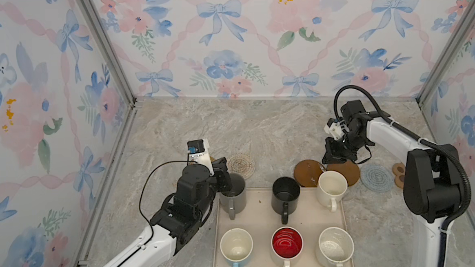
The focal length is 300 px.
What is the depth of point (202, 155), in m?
0.72
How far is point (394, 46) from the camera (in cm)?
107.5
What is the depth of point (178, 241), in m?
0.59
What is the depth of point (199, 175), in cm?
62.5
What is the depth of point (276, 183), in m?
0.88
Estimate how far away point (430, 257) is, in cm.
61.8
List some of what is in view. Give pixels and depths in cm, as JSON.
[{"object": "red inside white mug", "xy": [287, 242], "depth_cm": 85.4}, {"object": "beige serving tray", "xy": [311, 217], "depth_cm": 91.8}, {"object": "white mug", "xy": [335, 245], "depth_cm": 85.3}, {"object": "white mug blue handle", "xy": [236, 245], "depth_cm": 84.4}]
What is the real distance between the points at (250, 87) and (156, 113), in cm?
38.6
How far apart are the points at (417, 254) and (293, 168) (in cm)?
46.3
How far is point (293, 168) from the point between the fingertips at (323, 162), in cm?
10.2
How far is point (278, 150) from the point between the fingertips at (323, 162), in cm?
16.5
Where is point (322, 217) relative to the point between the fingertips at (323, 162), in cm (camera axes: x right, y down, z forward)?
-2.2, 15.9, -8.6
